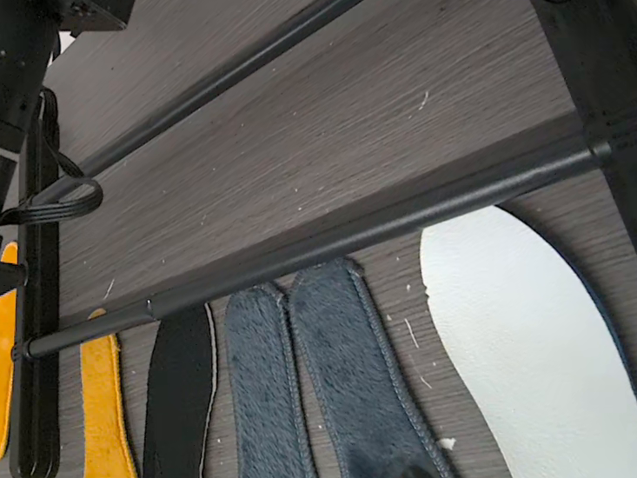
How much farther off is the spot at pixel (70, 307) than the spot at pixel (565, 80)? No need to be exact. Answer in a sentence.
That's about 28 centimeters.

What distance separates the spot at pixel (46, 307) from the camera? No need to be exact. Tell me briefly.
Approximately 60 centimeters.

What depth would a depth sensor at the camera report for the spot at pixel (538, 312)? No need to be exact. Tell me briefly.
Approximately 34 centimeters.

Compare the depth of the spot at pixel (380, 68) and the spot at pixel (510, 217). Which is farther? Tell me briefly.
The spot at pixel (380, 68).

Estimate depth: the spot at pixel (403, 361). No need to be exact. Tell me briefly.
Estimated at 39 centimeters.

